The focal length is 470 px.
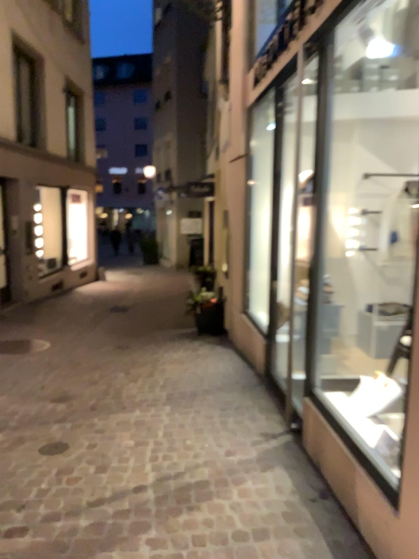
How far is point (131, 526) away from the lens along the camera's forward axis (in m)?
2.15

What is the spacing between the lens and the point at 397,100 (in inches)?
173

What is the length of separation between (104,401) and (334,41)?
296 centimetres

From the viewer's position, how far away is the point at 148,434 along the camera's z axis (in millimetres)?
3086

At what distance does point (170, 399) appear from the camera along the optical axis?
146 inches

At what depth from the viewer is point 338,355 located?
190 inches

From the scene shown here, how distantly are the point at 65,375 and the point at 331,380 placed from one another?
2.45 meters

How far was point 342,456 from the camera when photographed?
2314 mm

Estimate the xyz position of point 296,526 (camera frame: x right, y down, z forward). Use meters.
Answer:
(0.40, 1.15, 2.13)

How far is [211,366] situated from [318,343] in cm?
173

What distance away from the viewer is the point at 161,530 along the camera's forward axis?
212cm

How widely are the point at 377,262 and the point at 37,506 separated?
3.82 m

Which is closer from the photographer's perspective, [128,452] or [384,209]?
[128,452]

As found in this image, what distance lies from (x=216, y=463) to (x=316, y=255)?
135 centimetres

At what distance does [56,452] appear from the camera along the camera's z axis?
287 cm

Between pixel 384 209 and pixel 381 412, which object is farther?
pixel 384 209

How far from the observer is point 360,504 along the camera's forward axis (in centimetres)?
209

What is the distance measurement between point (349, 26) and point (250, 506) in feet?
8.30

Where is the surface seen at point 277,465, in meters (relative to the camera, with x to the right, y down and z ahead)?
(0.39, 1.10, 2.69)

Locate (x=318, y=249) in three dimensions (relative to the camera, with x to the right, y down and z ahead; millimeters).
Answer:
(662, -147, 2818)
